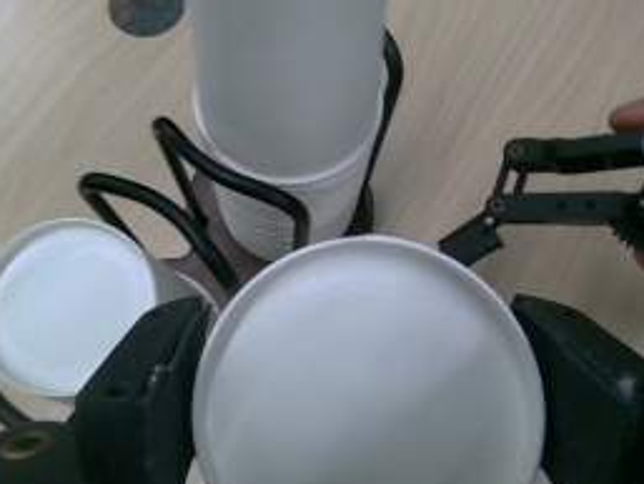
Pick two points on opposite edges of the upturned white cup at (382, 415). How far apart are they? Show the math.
Actual span ≈ 5.4 cm
Edge pixels: (194, 415), (545, 415)
Span in pixels = 545 − 194 = 351 px
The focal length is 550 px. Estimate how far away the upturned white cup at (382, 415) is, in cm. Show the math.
Distance = focal length × actual span / span in pixels = 550 × 5.4 / 351 = 8.5 cm
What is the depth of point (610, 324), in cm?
31.4
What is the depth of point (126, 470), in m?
0.071
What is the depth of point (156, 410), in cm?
7.4
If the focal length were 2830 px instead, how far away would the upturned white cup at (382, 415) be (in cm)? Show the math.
Distance = focal length × actual span / span in pixels = 2830 × 5.4 / 351 = 43.5 cm
